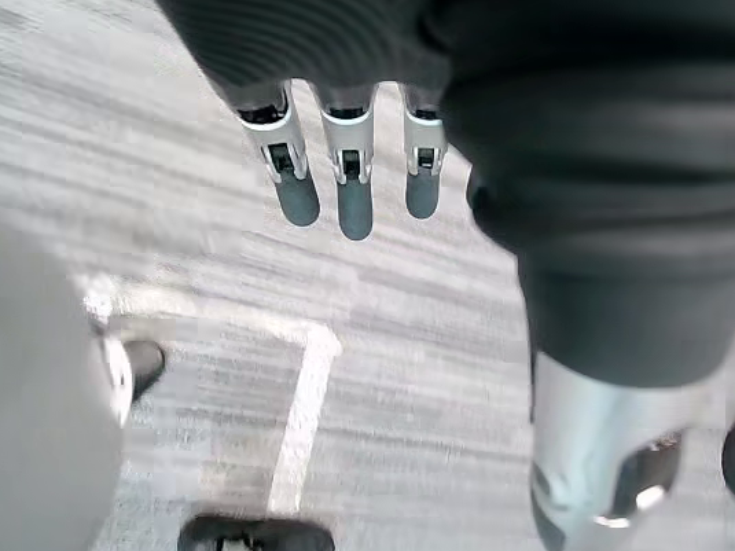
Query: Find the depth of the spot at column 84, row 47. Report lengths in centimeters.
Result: Approximately 53.6 cm.
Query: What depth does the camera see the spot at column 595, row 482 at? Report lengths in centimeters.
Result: I'd say 7.7 cm.
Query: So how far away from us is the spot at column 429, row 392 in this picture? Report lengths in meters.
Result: 0.588 m from the camera.
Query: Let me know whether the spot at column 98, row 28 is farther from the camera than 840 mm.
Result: No
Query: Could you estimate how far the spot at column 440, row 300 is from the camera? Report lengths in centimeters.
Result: Roughly 61.7 cm.
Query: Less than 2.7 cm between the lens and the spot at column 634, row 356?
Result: No
